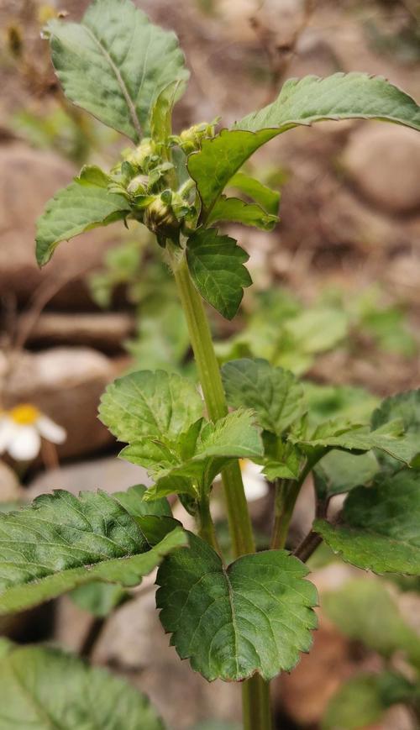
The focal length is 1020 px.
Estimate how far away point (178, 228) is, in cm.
21.3
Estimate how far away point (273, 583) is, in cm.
21.3
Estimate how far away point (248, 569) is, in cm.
21.7
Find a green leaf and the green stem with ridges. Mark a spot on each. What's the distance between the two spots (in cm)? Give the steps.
Green leaf: at (237, 611), depth ≈ 20.8 cm
Green stem with ridges: at (229, 473), depth ≈ 22.8 cm
Gap in the image plane ≈ 2.6 cm
Depth gap = 22.8 − 20.8 = 2.0 cm
Distance = √(gap in the image plane² + depth gap²) = √(2.6² + 2.0²) = 3.3 cm
